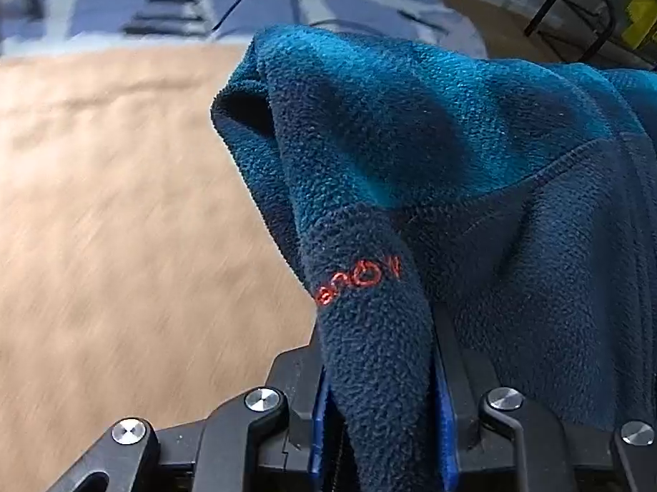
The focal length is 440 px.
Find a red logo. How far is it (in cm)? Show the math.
Location: (368, 273)
Endpoints: (315, 293), (399, 262)
Size in the image = sqrt((399 - 315)^2 + (293 - 262)^2) = 90 px
Real size ≈ 2.0 cm
Depth = focal length * real size / size in the image = 440 * 2.0 / 90 = 9.8 cm
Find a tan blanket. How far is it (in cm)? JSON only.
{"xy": [42, 253], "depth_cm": 18.0}
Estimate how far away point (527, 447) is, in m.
0.06
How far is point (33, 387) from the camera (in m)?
0.14
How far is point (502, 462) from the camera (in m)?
0.06
